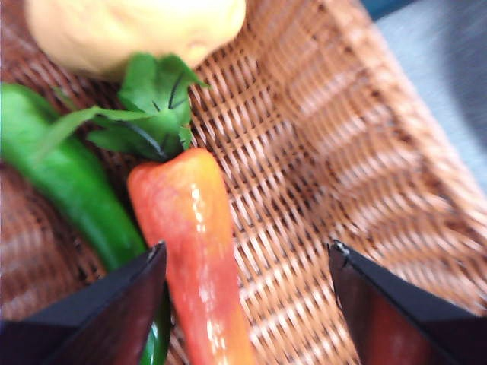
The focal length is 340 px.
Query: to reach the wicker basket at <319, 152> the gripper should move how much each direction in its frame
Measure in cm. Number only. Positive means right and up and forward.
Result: [3.8, 2.2, 6.6]
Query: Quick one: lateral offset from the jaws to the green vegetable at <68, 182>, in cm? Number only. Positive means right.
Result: -7.8
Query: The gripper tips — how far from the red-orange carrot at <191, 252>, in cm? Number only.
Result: 2.7
